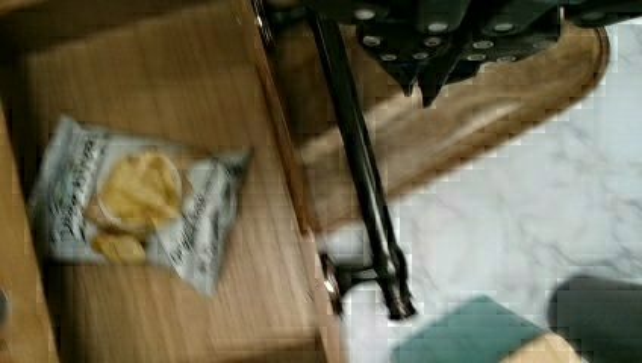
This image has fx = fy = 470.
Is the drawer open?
Yes, the drawer is open.

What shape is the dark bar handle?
Long, straight and thin

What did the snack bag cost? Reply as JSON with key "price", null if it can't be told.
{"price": null}

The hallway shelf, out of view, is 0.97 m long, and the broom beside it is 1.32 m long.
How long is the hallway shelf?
The hallway shelf is 0.97 m long.

Quick one: depth of the chip bag at column 137, row 204? Round it.
38 cm

